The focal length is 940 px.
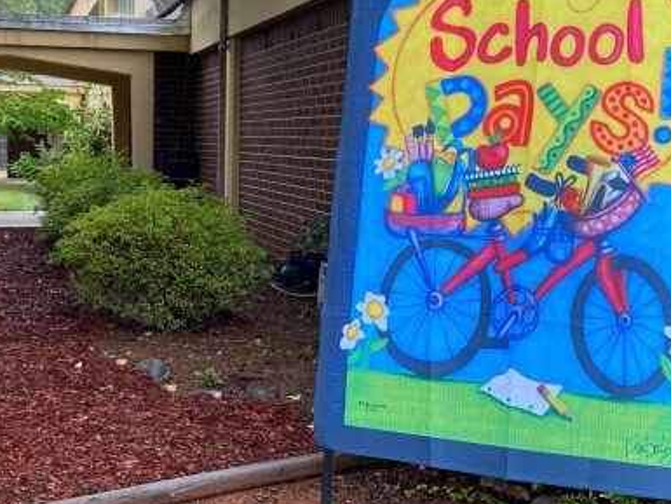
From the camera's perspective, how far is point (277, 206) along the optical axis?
9687 mm

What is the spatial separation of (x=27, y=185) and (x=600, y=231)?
26.7 meters

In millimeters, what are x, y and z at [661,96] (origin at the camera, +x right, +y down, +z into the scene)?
(760, -368, 2277)

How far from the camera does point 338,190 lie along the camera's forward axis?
2.44 metres

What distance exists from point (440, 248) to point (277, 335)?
14.5ft

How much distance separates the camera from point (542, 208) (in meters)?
2.32

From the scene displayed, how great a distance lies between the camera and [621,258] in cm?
230

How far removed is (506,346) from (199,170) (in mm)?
12276

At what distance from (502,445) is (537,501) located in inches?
57.3

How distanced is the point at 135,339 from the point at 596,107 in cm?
471

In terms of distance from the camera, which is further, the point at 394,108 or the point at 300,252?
the point at 300,252

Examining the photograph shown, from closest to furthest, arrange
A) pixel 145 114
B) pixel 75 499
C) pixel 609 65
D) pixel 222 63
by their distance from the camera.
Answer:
1. pixel 609 65
2. pixel 75 499
3. pixel 222 63
4. pixel 145 114

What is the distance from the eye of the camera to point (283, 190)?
949cm

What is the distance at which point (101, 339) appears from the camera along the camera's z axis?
6.39m

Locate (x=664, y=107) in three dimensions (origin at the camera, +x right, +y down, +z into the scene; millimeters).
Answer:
(768, -343, 2279)

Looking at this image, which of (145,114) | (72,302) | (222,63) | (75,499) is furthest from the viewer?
(145,114)

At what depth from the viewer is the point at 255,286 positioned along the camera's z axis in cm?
760

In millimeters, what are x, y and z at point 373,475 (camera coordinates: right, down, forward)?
(157, 963, 4151)

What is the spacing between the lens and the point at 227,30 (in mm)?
11257

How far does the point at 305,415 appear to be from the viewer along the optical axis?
488 centimetres

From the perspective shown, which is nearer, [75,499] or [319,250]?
[75,499]

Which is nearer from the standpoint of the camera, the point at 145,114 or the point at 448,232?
the point at 448,232

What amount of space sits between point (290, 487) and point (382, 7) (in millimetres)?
2260
